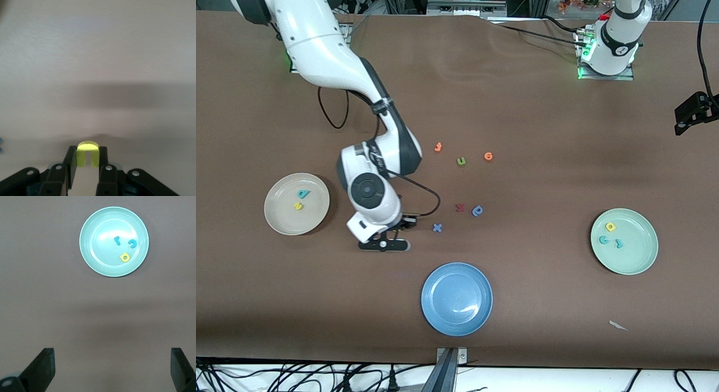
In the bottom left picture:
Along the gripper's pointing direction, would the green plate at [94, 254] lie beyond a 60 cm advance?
No
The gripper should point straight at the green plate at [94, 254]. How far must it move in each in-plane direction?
8.3 cm left; 9.2 cm up
